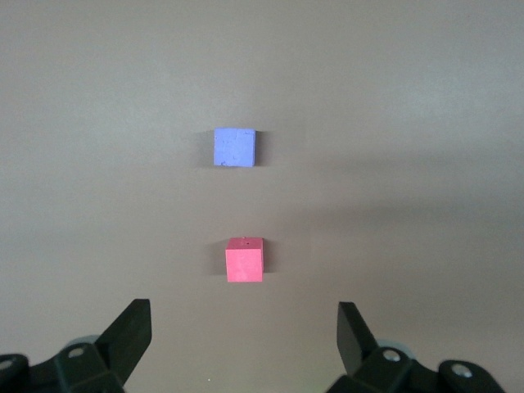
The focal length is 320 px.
1. Please say distance from gripper finger tip until the pinkish-red cube. [centimeters] Use a full sentence.
The distance separating the pinkish-red cube from the fingertips is 37.1 centimetres.
